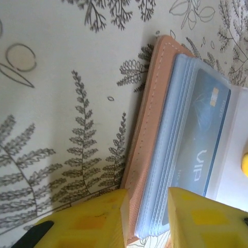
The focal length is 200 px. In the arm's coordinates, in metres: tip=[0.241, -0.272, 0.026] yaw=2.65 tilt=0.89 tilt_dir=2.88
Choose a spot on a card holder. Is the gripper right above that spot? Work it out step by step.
Card holder: pixel (144, 124)
Where the gripper would land: (137, 192)
Gap right in the picture ~ 0.004 m
Gap up in the picture ~ 0.034 m
Picture right, in the arm's axes = (cos(yaw), sin(yaw)) = (cos(2.65), sin(2.65)) = (-0.882, 0.472)
Picture up, in the arm's axes = (-sin(yaw), cos(yaw)) = (-0.472, -0.882)
Move = gap right * picture right + gap up * picture up = 0.004 * (-0.882, 0.472) + 0.034 * (-0.472, -0.882) = (-0.020, -0.028) m
Target = tip + move = (0.241, -0.272) + (-0.020, -0.028) = (0.221, -0.300) m
Distance to move = sqrt((-0.020)**2 + (-0.028)**2) = 0.034 m
Lined up (within 0.02 m)? 0.034 >= 0.02, so no
